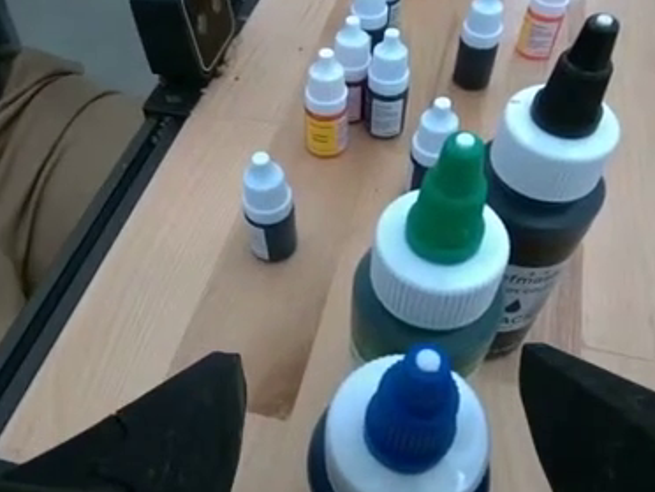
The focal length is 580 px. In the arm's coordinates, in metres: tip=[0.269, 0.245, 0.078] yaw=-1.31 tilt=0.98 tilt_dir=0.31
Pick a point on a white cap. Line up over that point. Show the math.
White cap: pixel (426, 134)
Spot straight below the gripper: (385, 365)
Error right in the picture ≈ 0.021 m
Error up in the picture ≈ 0.118 m
Picture right, in the arm's axes = (cos(yaw), sin(yaw)) = (cos(-1.31), sin(-1.31)) = (0.258, -0.966)
Picture up, in the arm's axes = (-sin(yaw), cos(yaw)) = (0.966, 0.258)
Move = error right × picture right + error up × picture up = 0.021 × (0.258, -0.966) + 0.118 × (0.966, 0.258) = (0.119, 0.010) m
New position = tip + move = (0.269, 0.245) + (0.119, 0.010) = (0.388, 0.255) m
Distance to move = √(0.119² + 0.010²) = 0.119 m
Lined up before moving (within 0.02 m)? 0.119 ≥ 0.02, so no
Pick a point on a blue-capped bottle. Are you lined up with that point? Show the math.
Blue-capped bottle: pixel (400, 438)
Spot straight below the gripper: (385, 365)
Error right in the picture ≈ 0.001 m
Error up in the picture ≈ -0.019 m
Picture right, in the arm's axes = (cos(yaw), sin(yaw)) = (cos(-1.31), sin(-1.31)) = (0.258, -0.966)
Picture up, in the arm's axes = (-sin(yaw), cos(yaw)) = (0.966, 0.258)
Move = error right × picture right + error up × picture up = 0.001 × (0.258, -0.966) + (-0.019) × (0.966, 0.258) = (-0.018, -0.006) m
New position = tip + move = (0.269, 0.245) + (-0.018, -0.006) = (0.251, 0.239) m
Distance to move = √((-0.018)² + (-0.006)²) = 0.019 m
Lined up (within 0.02 m)? 0.019 < 0.02, so yes
